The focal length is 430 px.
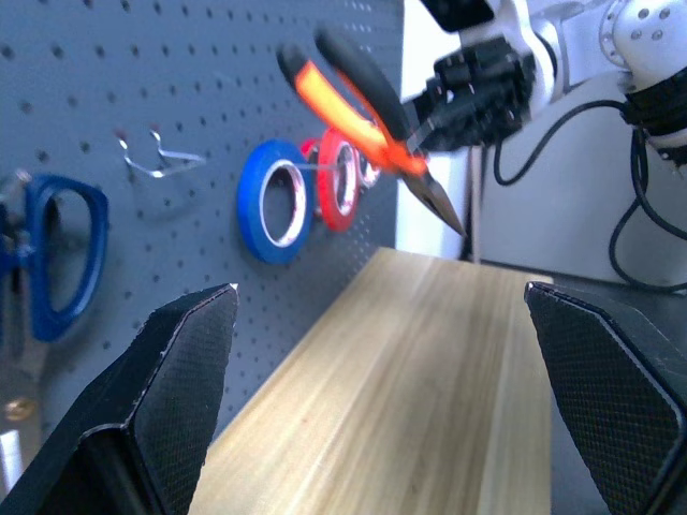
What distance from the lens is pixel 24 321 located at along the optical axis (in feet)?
0.589

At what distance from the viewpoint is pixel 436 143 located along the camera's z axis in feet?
0.801

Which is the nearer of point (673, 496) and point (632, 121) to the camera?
point (673, 496)

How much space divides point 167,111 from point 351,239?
374 millimetres

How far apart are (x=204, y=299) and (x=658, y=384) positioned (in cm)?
8.0

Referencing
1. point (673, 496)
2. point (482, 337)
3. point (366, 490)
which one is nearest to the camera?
point (673, 496)

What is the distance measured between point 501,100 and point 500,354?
328 millimetres

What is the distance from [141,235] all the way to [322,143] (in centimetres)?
22.9

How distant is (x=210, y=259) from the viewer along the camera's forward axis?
0.333 meters

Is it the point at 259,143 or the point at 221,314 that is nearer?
the point at 221,314

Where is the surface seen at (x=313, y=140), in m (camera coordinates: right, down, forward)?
(-0.030, -0.126, 0.438)

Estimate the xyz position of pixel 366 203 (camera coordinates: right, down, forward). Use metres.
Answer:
(0.036, -0.088, 0.646)

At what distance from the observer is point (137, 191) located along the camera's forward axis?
259mm

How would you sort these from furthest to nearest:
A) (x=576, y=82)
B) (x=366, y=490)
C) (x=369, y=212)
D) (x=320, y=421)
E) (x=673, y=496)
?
(x=369, y=212) > (x=320, y=421) > (x=366, y=490) > (x=576, y=82) > (x=673, y=496)

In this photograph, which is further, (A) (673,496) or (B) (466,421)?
(B) (466,421)

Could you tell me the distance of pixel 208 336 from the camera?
86mm

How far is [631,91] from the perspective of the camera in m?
0.300

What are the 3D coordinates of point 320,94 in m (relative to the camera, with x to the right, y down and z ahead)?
(-0.011, -0.082, 0.208)

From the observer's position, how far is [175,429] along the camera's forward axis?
0.069m

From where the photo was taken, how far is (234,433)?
39.1 centimetres

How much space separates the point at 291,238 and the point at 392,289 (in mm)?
258

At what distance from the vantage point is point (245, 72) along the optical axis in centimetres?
33.2

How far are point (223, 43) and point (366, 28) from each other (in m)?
0.290
